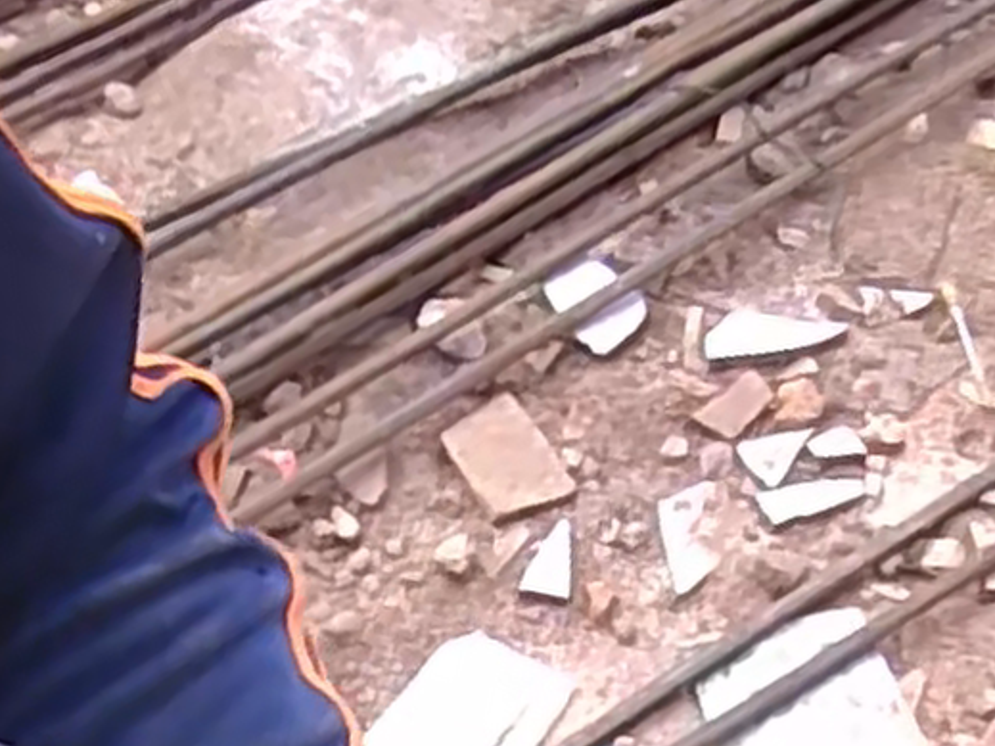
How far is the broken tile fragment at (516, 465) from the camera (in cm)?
68.2
